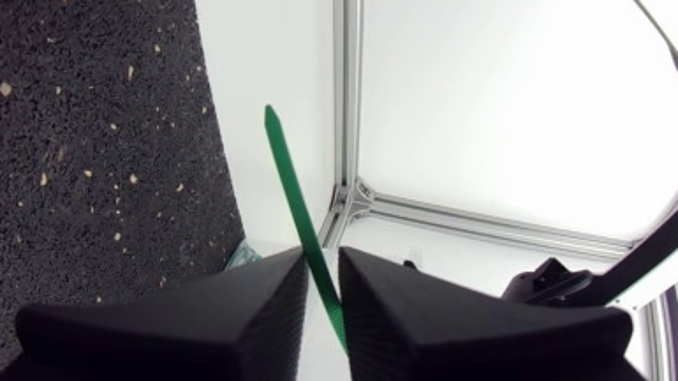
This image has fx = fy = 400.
(1) When you look at this picture and think about how far things are from the camera, which would you say is nearer, the spot at (11, 300) or the spot at (465, 110)?
Solution: The spot at (11, 300)
(2) Distance from camera: which is greater, the spot at (402, 39) or the spot at (451, 173)?
Solution: The spot at (451, 173)
(3) I'd like the distance from the camera to the spot at (418, 113).
Solution: 0.702 metres
(4) What's the z-distance of the spot at (381, 71) from the camera?
Solution: 0.663 metres
(5) What is the distance between the camera and the spot at (446, 60)?
Solution: 0.613 metres
(6) What is the distance between the spot at (11, 300) and the spot at (418, 113), measured point to point?
Solution: 0.667 metres
